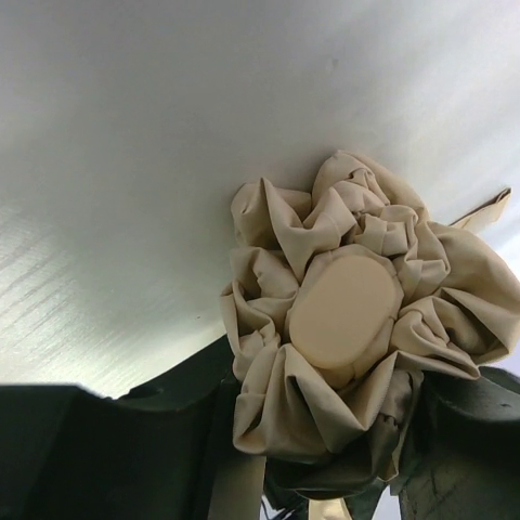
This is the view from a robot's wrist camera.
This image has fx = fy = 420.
If you index the photo as a matrix with rows counted from the top, does the tan end cap at (x=343, y=309) sit in a later row than the beige canopy?
[a] no [b] yes
a
Would pulling the tan end cap at (x=343, y=309) to the right bring it closer to the centre of the photo?
[a] yes [b] no
b
